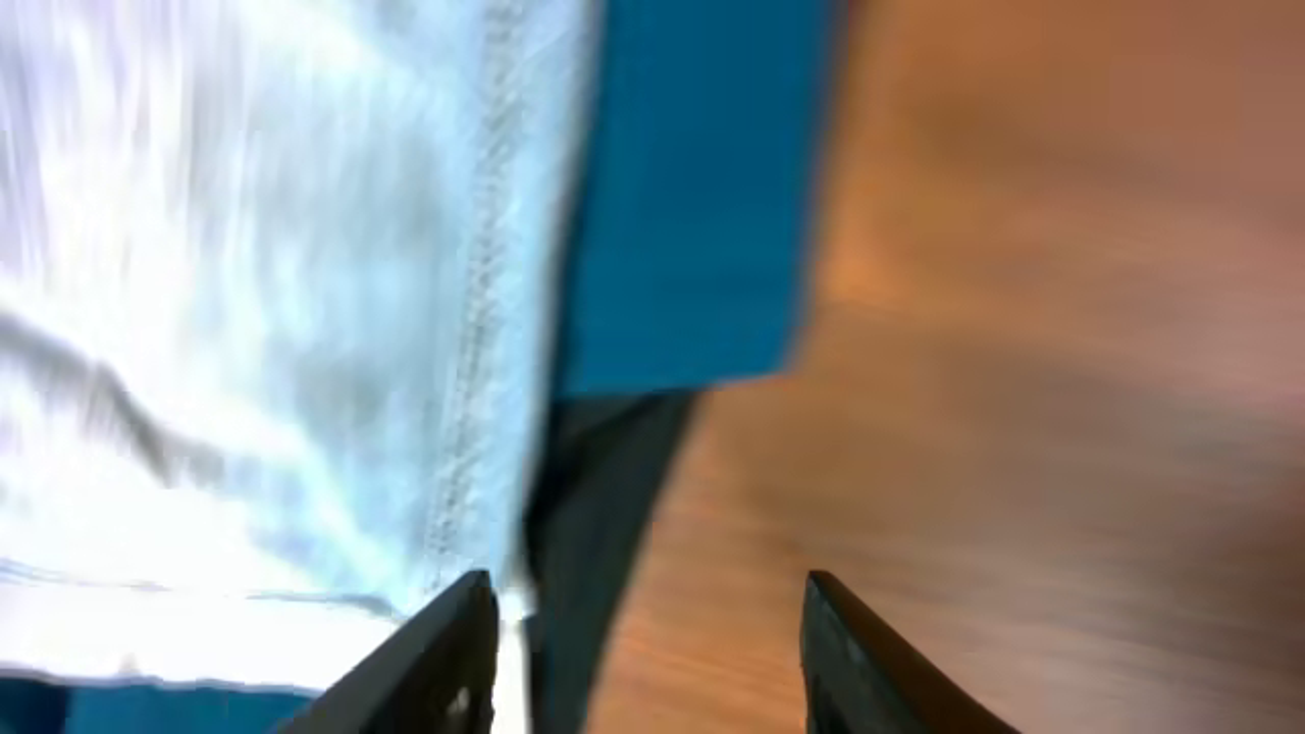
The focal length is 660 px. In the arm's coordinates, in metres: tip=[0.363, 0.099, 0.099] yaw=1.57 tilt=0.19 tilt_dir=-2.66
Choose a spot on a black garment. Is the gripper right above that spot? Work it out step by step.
Black garment: at (614, 435)
Where the gripper would land: (681, 393)
Offset right in the picture ≈ -0.019 m
Offset up in the picture ≈ -0.014 m
Picture right, in the arm's axes = (cos(yaw), sin(yaw)) = (cos(1.57), sin(1.57)) = (0.001, 1.000)
Picture up, in the arm's axes = (-sin(yaw), cos(yaw)) = (-1.000, 0.001)
Move = offset right × picture right + offset up × picture up = -0.019 × (0.001, 1.000) + (-0.014) × (-1.000, 0.001) = (0.014, -0.019) m
New position = tip + move = (0.363, 0.099) + (0.014, -0.019) = (0.377, 0.080) m
Length of the move = √(0.014² + (-0.019)²) = 0.024 m
Lined up (within 0.02 m)? 0.024 ≥ 0.02, so no
